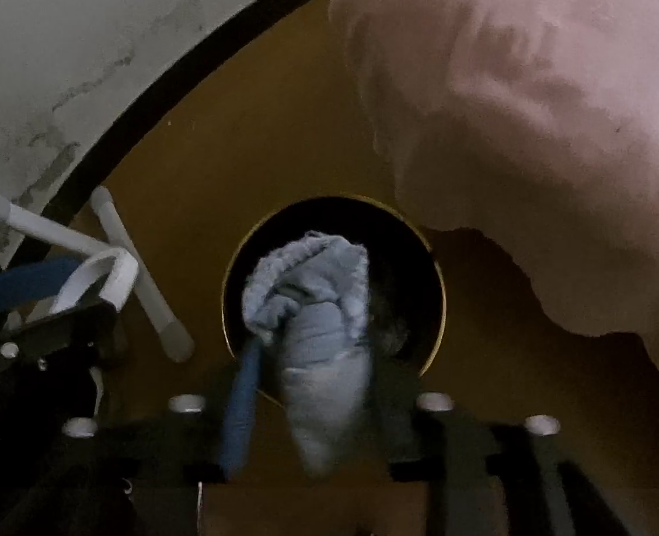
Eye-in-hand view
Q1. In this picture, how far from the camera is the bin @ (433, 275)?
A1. 0.395 metres

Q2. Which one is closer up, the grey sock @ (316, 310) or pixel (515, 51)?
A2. the grey sock @ (316, 310)

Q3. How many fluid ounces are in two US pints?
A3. 32 US fluid ounces

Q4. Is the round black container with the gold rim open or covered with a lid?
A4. It is open, with no lid on it.

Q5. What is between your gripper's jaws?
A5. A greyish-blue, fuzzy piece of fabric that looks like a sock is between my jaws.

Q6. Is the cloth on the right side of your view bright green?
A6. No, the cloth on the right is pale pink.

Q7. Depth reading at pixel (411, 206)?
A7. 0.469 metres

